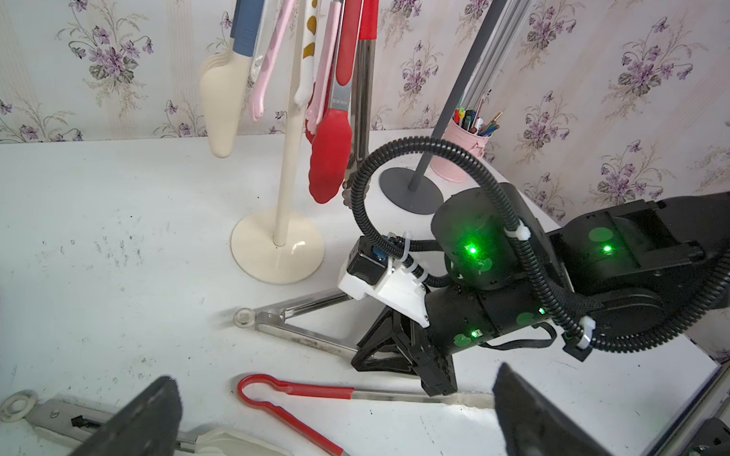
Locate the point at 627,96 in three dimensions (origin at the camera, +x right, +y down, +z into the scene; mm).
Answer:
(541, -259, 702)

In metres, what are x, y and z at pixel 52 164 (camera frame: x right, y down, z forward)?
(-0.469, -0.089, 0.437)

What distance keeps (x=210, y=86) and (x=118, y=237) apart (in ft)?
0.877

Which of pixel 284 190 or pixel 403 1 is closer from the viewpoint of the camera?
pixel 284 190

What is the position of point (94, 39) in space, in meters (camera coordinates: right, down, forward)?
(-0.409, -0.266, 0.437)

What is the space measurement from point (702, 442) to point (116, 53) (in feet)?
3.202

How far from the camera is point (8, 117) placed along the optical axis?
1.435 ft

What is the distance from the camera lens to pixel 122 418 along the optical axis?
0.073 meters

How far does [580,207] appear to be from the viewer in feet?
2.663

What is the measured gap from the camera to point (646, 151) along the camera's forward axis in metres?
0.695

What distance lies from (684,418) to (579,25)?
2.361ft

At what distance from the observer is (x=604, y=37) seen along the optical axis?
0.713 meters

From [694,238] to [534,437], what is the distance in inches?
9.14

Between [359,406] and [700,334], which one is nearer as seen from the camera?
[359,406]

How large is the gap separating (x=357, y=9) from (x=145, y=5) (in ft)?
1.396

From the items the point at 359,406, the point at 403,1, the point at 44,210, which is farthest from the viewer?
the point at 403,1

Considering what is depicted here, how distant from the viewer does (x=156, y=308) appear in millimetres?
361

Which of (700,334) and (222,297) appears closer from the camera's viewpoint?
(222,297)

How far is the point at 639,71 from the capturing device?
679 millimetres

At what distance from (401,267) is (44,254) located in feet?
1.391

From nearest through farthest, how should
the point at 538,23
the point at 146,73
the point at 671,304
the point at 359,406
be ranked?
the point at 671,304, the point at 359,406, the point at 146,73, the point at 538,23

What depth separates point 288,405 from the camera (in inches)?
13.58

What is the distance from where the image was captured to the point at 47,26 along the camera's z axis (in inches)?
15.75
